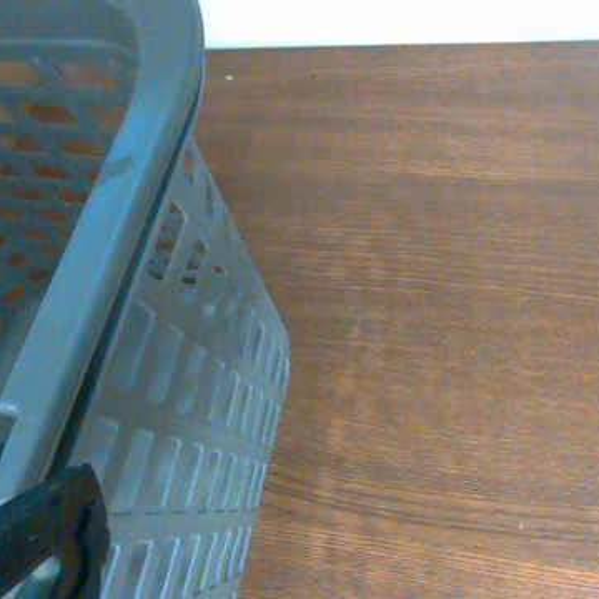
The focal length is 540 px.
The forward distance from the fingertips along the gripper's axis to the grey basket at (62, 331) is 0.033 m.
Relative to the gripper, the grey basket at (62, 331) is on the left.
